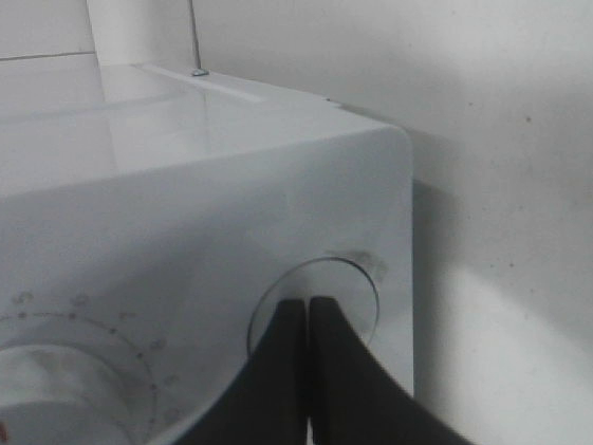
Which one is farther, camera-wise: pixel (10, 203) or the round button located at (343, 279)? -> the round button located at (343, 279)
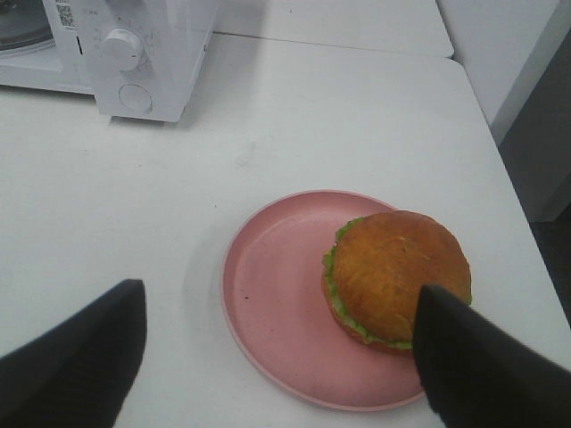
Which one is farther, camera-wise: the round pink plate located at (268, 249) or the burger located at (398, 271)? -> the round pink plate
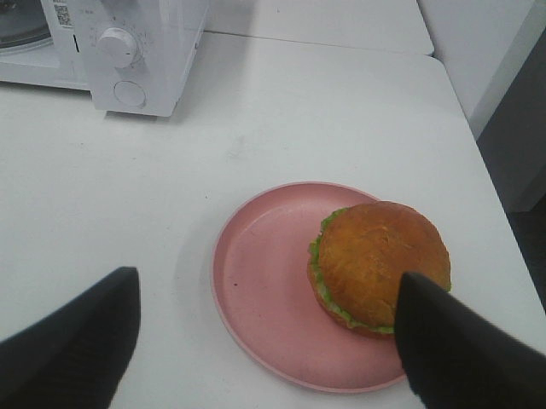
Which one is farther, camera-wise: the burger located at (379, 259) or the round pink plate located at (264, 282)? -> the round pink plate
